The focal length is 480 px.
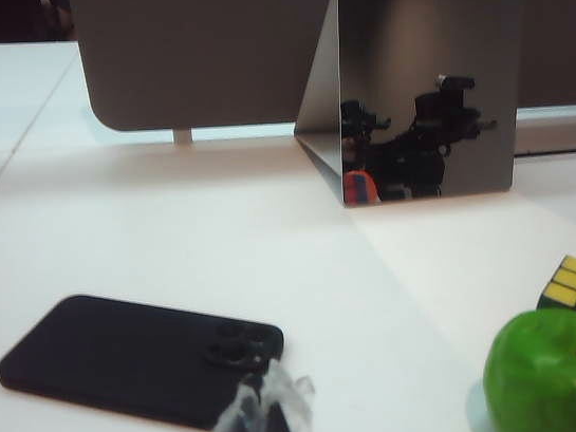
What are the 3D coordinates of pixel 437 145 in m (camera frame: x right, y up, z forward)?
(0.155, 0.074, 0.497)

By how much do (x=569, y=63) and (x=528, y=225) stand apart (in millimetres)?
382

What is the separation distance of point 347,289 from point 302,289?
1.37 inches

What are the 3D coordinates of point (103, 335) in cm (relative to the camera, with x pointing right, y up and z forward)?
(-12.0, -7.8, 31.8)

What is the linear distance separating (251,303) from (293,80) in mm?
356

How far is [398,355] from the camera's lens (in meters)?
0.311

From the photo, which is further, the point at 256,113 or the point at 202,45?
the point at 256,113

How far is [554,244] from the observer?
43.2cm

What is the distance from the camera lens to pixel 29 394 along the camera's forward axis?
0.287 m

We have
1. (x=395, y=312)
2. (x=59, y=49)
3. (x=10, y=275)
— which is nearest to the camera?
(x=395, y=312)

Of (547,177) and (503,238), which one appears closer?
(503,238)

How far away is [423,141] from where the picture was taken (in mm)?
493

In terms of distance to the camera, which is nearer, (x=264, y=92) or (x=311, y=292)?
(x=311, y=292)

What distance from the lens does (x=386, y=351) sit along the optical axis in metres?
0.314

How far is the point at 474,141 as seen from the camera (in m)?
0.504

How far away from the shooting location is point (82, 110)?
74.1cm

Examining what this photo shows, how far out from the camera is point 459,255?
41.6 cm

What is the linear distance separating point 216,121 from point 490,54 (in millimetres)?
333

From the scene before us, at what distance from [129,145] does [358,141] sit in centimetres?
31.4

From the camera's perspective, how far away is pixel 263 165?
582 millimetres

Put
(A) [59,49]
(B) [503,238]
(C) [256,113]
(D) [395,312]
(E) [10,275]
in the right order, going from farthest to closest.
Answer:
(A) [59,49] > (C) [256,113] > (B) [503,238] > (E) [10,275] > (D) [395,312]

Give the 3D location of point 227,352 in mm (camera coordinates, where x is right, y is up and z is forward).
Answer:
(-38, -85, 300)

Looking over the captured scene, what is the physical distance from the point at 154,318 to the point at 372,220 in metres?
0.232
